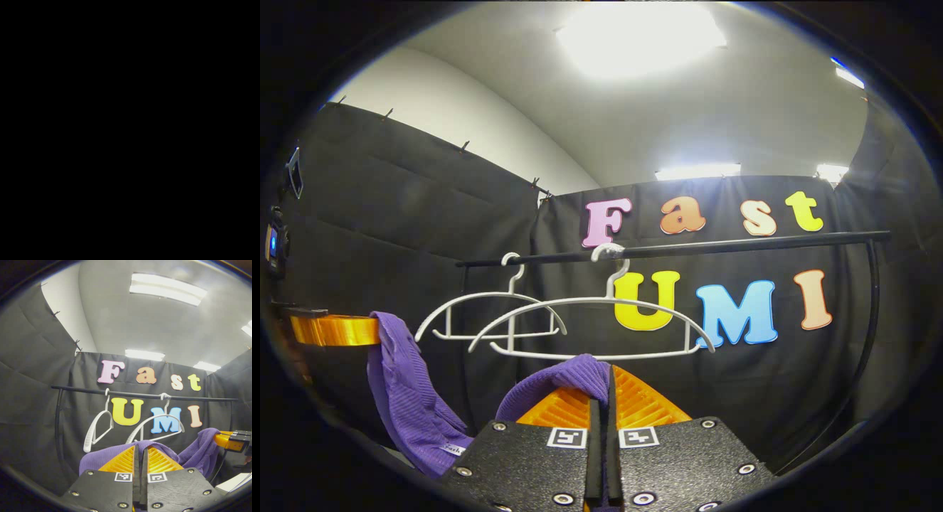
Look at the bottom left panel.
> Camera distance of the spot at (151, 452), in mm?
107 millimetres.
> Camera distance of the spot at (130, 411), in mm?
1066 millimetres.
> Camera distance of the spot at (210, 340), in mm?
1826 millimetres.
